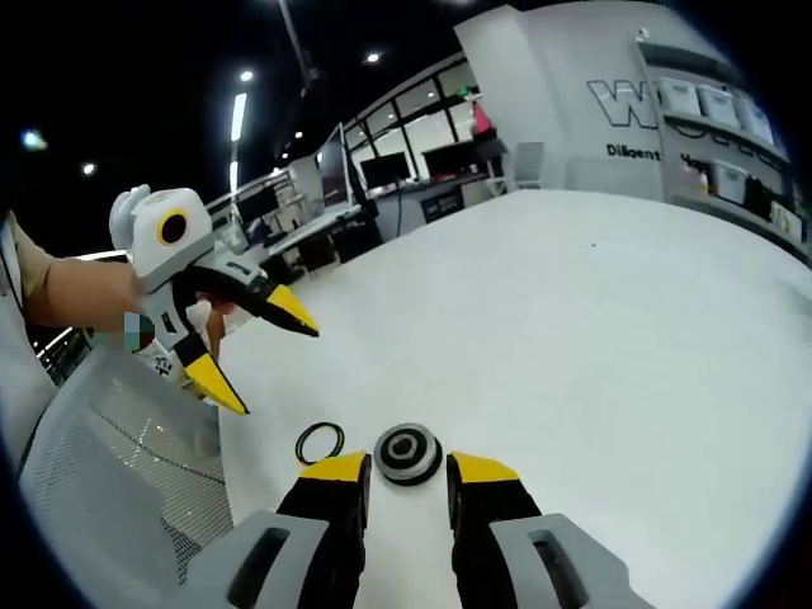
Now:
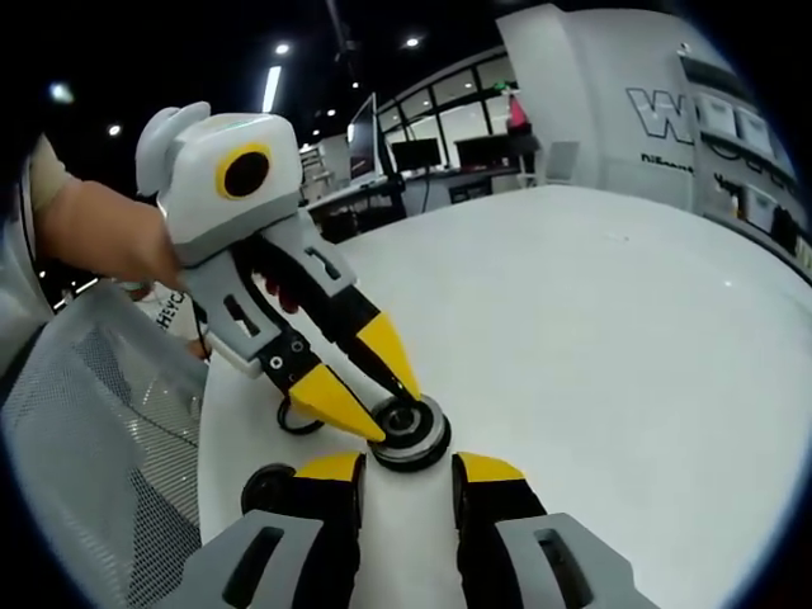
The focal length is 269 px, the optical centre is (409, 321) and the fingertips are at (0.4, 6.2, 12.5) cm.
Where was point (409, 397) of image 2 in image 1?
[406, 428]
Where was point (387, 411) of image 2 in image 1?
[390, 439]
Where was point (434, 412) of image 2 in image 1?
[427, 437]
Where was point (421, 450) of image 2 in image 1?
[419, 469]
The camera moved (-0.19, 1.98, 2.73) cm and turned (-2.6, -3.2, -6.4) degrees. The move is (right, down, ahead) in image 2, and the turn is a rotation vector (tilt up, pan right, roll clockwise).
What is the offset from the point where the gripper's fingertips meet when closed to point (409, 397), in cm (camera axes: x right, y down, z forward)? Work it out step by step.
Match in image 1: (406, 428)
Lens distortion: too large to triangulate
Estimated depth ≈ 13.5 cm
Right of the camera ≈ 0.0 cm
Down from the camera ≈ 4.0 cm
From the fingertips = (right, down, depth) − fingertips = (0.0, 4.0, 13.5) − (0.4, 6.2, 12.5) = (-0.4, -2.2, 1.0) cm
Between the fingers? no
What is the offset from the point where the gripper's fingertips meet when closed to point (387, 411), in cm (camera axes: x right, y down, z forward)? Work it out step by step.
Match in image 1: (390, 439)
Lens distortion: too large to triangulate
Estimated depth ≈ 13.6 cm
Right of the camera ≈ -1.2 cm
Down from the camera ≈ 4.8 cm
From the fingertips = (right, down, depth) − fingertips = (-1.2, 4.8, 13.6) − (0.4, 6.2, 12.5) = (-1.6, -1.4, 1.1) cm
Between the fingers? maybe
